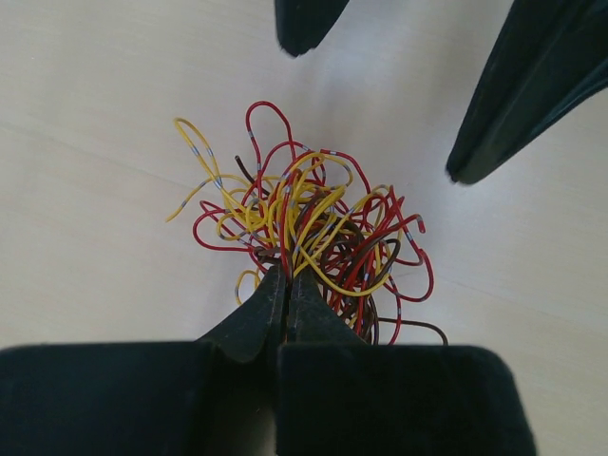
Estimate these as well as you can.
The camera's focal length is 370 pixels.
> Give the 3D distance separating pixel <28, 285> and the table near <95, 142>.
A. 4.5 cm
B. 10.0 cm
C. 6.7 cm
B
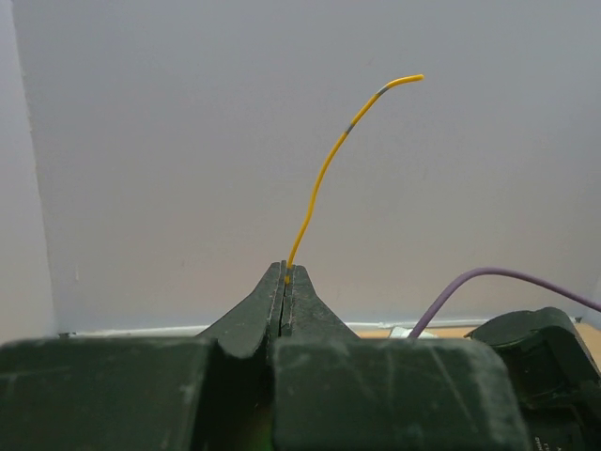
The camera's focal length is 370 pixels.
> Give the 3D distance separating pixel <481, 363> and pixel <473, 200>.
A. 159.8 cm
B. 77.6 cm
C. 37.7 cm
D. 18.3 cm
B
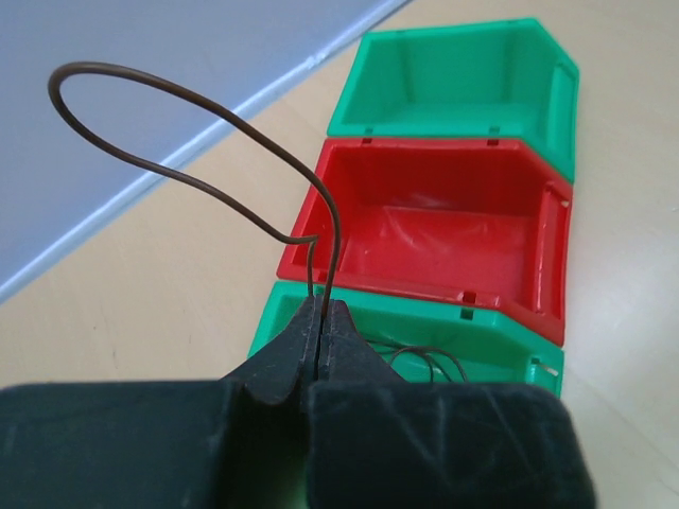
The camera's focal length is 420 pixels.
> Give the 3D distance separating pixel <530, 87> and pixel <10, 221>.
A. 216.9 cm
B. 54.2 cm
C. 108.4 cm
B
